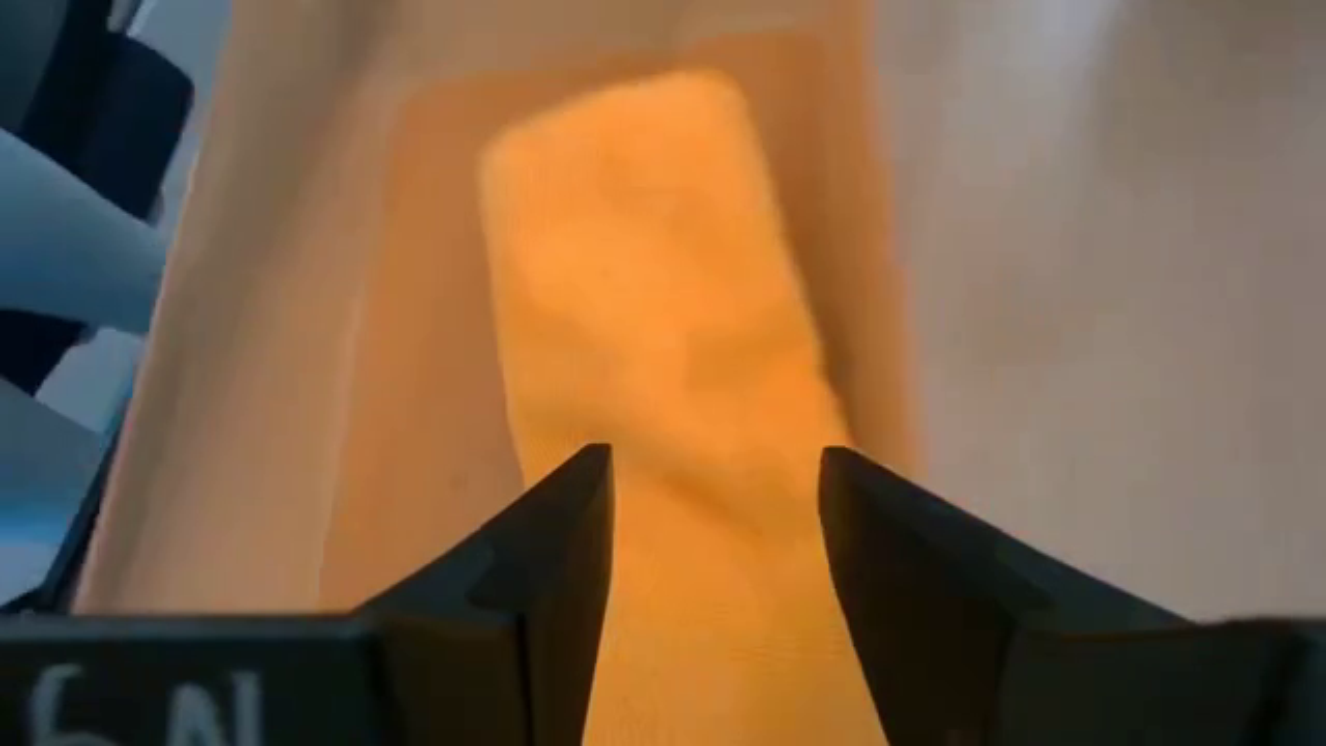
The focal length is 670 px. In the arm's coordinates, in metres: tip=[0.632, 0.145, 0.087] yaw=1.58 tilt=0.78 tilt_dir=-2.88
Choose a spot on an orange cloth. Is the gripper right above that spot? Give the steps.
Orange cloth: at (659, 345)
Where the gripper would land: (759, 531)
Gap right in the image ≈ -0.021 m
Gap up in the image ≈ 0.045 m
Image right, in the arm's axes = (cos(yaw), sin(yaw)) = (cos(1.58), sin(1.58)) = (-0.009, 1.000)
Image up, in the arm's axes = (-sin(yaw), cos(yaw)) = (-1.000, -0.009)
Move = gap right * image right + gap up * image up = -0.021 * (-0.009, 1.000) + 0.045 * (-1.000, -0.009) = (-0.045, -0.021) m
Target = tip + move = (0.632, 0.145) + (-0.045, -0.021) = (0.587, 0.124) m
Length of the move = sqrt((-0.045)^2 + (-0.021)^2) = 0.050 m
Lined up (within 0.02 m)? 0.050 >= 0.02, so no
